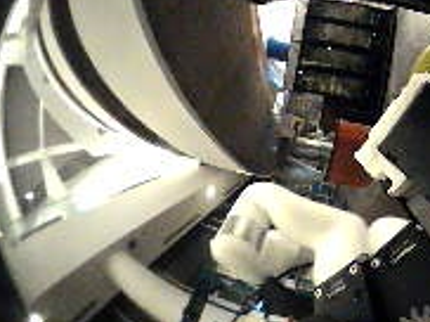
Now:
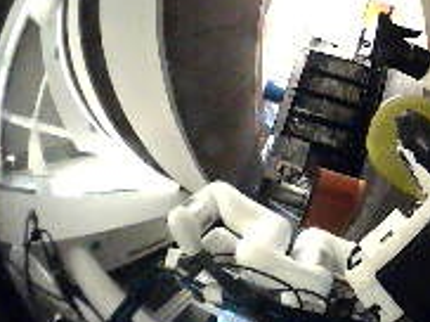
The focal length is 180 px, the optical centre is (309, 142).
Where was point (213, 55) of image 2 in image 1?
[205, 21]
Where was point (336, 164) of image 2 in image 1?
[354, 114]
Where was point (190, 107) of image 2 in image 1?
[192, 83]
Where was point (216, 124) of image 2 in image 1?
[223, 94]
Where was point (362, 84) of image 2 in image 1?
[371, 26]
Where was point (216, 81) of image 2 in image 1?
[214, 49]
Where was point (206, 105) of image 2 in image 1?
[209, 76]
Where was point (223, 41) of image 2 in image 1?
[212, 4]
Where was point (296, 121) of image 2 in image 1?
[305, 75]
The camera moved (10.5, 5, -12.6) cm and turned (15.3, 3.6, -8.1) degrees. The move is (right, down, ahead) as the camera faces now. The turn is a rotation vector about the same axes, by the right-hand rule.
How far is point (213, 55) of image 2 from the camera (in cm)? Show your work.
Match in image 1: (205, 21)
Lens distortion: too large to triangulate
Estimated depth ≈ 183.1 cm
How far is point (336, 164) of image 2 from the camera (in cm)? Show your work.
Match in image 1: (354, 114)
Lens distortion: small
Without the rotation = (354, 114) rotated by (-15.3, -3.6, 8.1) degrees = (342, 168)
Parallax in x = 342 − 336 = 6 px, too small to triangulate
Estimated depth ≈ 401.0 cm
